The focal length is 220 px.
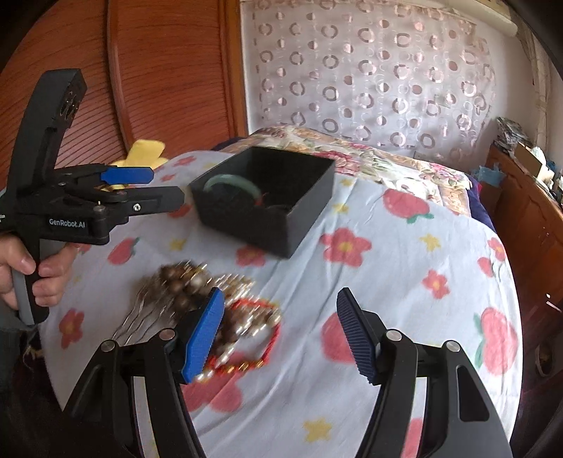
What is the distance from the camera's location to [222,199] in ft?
0.660

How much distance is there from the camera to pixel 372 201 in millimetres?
281

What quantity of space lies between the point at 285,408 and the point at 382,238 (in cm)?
19.6

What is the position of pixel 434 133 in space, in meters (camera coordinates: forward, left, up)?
(1.372, -1.344, 0.909)

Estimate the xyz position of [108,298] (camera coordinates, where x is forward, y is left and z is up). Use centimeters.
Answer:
(17.5, 18.8, -6.6)

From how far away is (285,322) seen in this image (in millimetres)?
163

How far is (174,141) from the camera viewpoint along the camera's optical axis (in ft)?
2.953

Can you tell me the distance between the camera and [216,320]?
101mm

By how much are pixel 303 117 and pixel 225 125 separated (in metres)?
1.021

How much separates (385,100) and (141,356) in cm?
207.7

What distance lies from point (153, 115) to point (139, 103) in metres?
0.104

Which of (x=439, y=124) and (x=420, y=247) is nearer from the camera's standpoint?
(x=420, y=247)

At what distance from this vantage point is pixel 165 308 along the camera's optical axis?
0.170 meters

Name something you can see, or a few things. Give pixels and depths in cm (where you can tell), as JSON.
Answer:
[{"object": "floral bed cover", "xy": [405, 253], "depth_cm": 20.8}, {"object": "red beaded bracelet", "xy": [260, 331]}]

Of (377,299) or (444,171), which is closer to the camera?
(377,299)

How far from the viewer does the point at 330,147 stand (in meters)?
1.149

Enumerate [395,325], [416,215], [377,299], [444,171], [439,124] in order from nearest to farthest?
[395,325] → [377,299] → [416,215] → [444,171] → [439,124]

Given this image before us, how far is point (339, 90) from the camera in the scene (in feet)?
5.114
